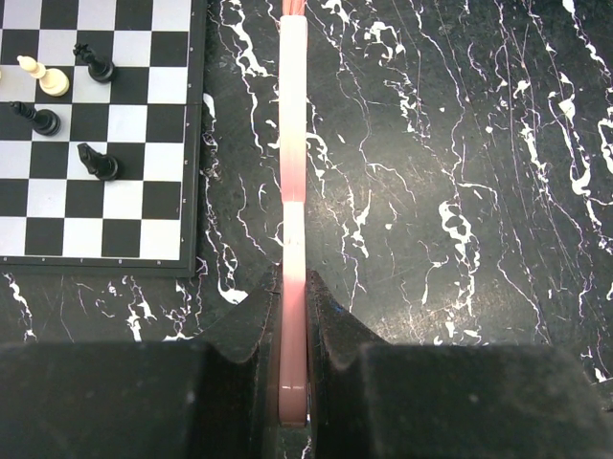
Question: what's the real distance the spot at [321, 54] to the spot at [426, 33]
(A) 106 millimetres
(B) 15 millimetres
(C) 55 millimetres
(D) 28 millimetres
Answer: A

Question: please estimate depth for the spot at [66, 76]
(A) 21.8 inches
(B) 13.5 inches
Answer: B

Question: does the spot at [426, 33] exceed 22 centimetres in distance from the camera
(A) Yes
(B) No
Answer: A

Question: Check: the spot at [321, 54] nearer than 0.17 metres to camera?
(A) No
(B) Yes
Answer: A

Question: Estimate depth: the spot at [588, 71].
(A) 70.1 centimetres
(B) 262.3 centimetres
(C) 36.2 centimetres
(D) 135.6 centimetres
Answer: C

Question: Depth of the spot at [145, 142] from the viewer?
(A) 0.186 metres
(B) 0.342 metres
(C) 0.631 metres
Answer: B

